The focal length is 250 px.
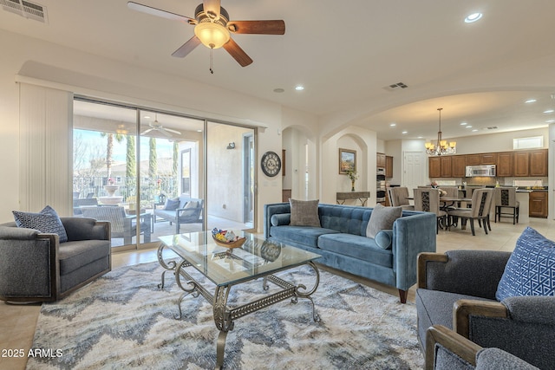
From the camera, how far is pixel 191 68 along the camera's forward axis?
3.97 m

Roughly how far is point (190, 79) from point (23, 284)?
3565 millimetres

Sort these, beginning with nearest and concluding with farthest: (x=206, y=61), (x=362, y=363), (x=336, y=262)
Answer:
(x=362, y=363) < (x=336, y=262) < (x=206, y=61)

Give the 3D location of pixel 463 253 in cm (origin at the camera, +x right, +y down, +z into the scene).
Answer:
(115, 42, 154)

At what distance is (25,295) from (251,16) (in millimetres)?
3491

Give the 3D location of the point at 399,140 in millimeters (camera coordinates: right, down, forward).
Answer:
(5024, -1824, 10305)

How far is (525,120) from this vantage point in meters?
7.14

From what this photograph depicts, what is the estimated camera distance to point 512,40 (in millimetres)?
3104

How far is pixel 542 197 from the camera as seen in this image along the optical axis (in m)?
7.78

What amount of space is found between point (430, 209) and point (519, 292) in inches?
190

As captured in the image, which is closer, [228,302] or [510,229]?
[228,302]

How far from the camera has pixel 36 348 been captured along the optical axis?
166 centimetres

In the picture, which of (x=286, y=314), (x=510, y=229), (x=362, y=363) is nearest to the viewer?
(x=362, y=363)

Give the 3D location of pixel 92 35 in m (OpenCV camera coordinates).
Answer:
(-2.29, -1.84, 3.09)

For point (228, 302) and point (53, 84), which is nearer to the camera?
point (228, 302)

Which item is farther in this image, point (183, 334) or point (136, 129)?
point (136, 129)

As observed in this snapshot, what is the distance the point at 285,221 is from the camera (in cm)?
398

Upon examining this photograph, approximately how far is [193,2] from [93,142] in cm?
269

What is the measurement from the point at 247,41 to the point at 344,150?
5.47 meters

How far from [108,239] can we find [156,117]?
2.35 metres

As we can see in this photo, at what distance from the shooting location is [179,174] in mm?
4832

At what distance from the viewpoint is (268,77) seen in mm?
4281

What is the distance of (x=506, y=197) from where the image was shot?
23.0 ft
